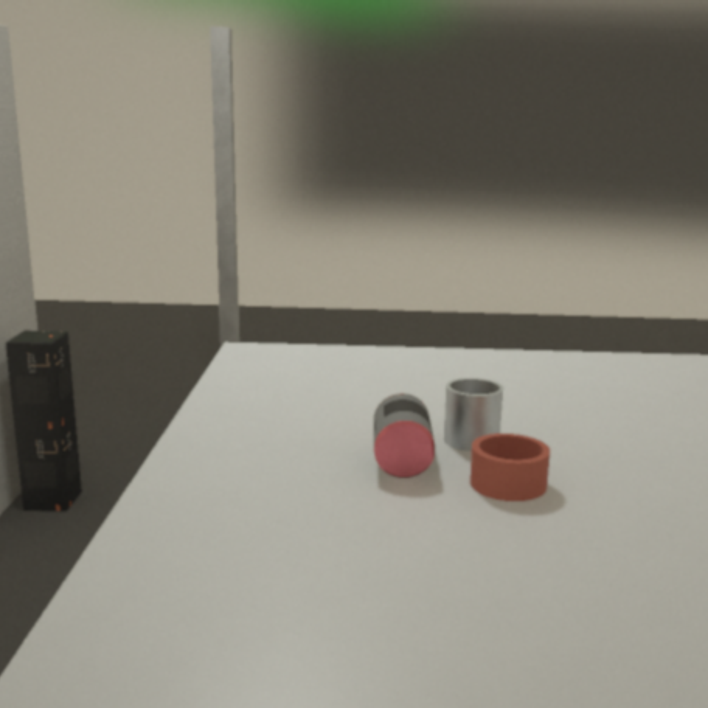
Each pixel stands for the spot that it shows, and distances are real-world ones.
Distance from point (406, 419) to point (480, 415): 0.133 m
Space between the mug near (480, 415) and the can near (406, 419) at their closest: 0.026 m
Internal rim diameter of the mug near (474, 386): 0.067 m
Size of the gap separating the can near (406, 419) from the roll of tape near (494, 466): 0.043 m
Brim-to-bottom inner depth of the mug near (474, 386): 0.075 m
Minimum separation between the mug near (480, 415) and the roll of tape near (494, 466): 0.058 m
